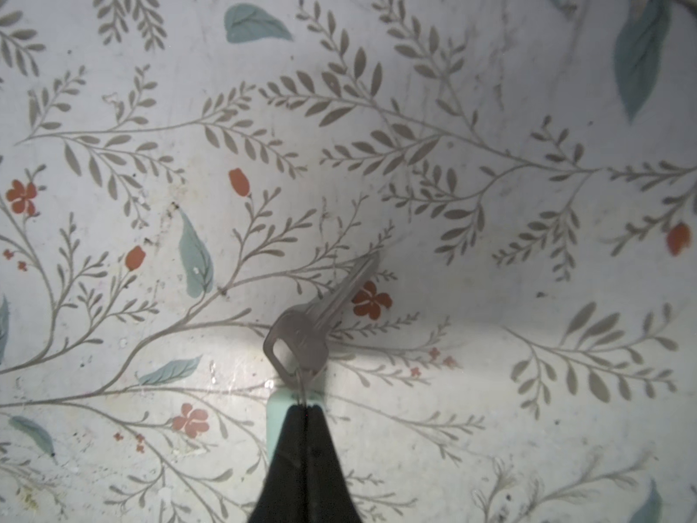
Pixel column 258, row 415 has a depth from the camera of 12.1 cm.
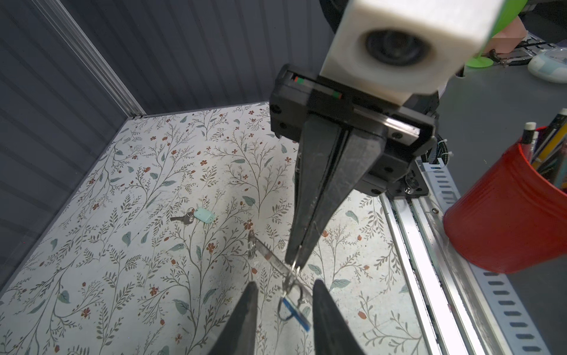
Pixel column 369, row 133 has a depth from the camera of 11.0 cm.
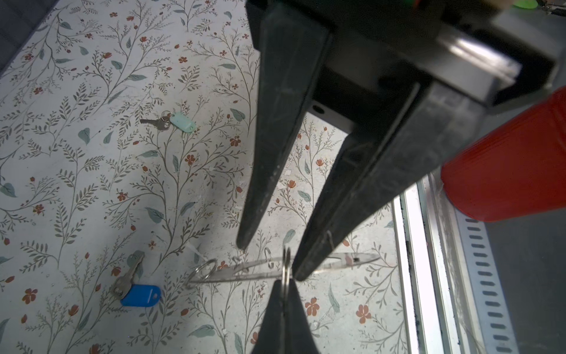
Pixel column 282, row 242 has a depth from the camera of 27.5 cm.
